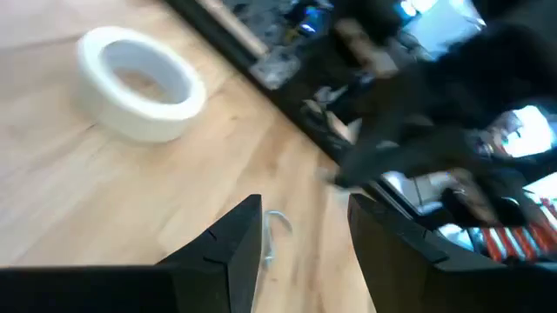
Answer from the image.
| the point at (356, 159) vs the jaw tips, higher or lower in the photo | Higher. |
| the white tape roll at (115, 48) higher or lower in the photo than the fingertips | Higher. |
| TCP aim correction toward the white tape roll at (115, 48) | Left by 0.167 meters, up by 0.064 meters. |
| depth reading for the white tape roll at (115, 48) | 0.264 meters. |
